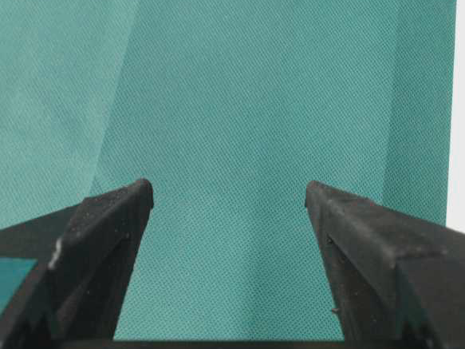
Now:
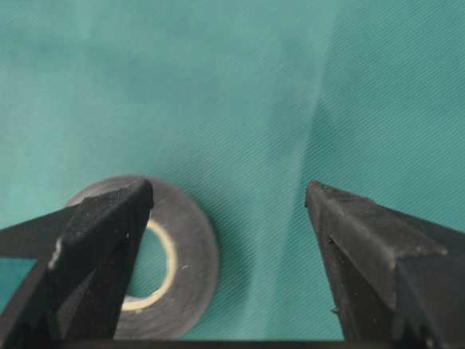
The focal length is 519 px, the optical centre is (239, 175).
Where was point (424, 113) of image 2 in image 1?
[201, 190]
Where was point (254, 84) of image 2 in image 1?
[31, 165]
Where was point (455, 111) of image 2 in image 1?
[231, 188]
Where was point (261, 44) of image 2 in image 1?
[39, 124]
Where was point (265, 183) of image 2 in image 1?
hidden
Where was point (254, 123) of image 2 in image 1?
[30, 206]
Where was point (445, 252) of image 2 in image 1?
on the gripper
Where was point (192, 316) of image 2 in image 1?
out of view
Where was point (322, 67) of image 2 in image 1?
[102, 147]
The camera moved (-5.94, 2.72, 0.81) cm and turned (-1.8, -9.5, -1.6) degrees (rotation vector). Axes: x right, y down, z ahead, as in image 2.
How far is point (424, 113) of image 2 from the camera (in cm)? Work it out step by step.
Match in image 1: (201, 190)
Lens distortion: small
Without the rotation = (201, 190) rotated by (1.8, 9.5, 1.6) degrees = (287, 174)
Disparity in x = 287 - 424 = -137 px
Pixels from centre = 287 - 239 = 48 px
Depth = (focal length * move right - pixels from centre * move ahead) / disparity = (519 * (-5.94) - 48 * 0.81) / (-137) = (-3082.86 - 38.88) / (-137) = -3121.74 / (-137) = 22.8 cm
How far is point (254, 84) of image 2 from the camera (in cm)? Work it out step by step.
Match in image 1: (31, 165)
Lens distortion: small
Without the rotation = (31, 165) rotated by (1.8, 9.5, 1.6) degrees = (126, 145)
Disparity in x = 126 - 254 = -128 px
Pixels from centre = 126 - 239 = -113 px
Depth = (focal length * move right - pixels from centre * move ahead) / disparity = (519 * (-5.94) - (-113) * 0.81) / (-128) = (-3082.86 - (-91.53)) / (-128) = -2991.33 / (-128) = 23.4 cm
